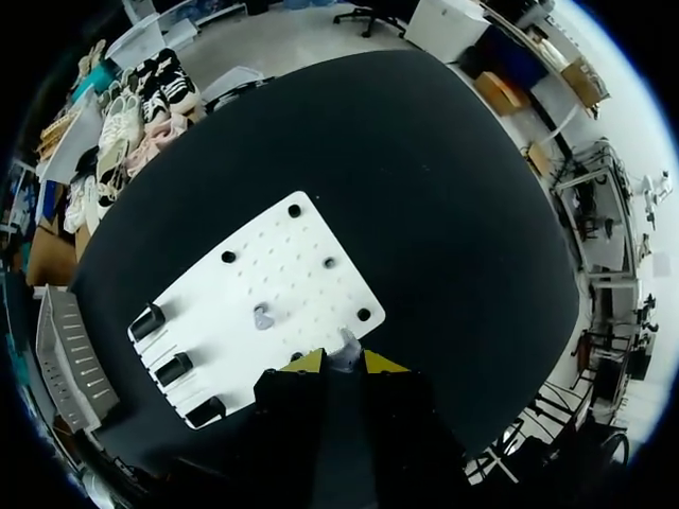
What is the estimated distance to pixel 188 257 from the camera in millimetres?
207

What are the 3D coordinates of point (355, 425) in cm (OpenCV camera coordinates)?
(1.4, 19.3, 22.1)

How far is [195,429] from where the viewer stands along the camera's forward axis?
192 mm

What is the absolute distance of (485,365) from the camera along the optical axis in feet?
0.80

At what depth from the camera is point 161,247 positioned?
203 mm

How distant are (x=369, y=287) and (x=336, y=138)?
0.579 feet

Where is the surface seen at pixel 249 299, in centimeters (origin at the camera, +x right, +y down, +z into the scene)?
(-9.4, 3.3, 20.7)

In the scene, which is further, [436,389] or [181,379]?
[436,389]

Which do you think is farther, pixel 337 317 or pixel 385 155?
pixel 385 155

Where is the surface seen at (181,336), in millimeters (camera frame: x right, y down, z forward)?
(-183, 79, 194)

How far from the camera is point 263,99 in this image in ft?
0.74

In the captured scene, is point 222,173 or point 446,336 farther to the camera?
point 446,336

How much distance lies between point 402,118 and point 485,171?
0.14 m

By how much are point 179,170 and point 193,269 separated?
0.14 m

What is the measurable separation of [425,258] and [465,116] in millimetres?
256

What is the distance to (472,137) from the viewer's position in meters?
0.26

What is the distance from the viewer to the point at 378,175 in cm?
23.6

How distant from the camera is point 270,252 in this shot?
0.694 feet

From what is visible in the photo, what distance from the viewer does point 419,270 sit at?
236 mm

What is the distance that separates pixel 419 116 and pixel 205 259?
12.83 inches

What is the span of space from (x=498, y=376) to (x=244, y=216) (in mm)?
403
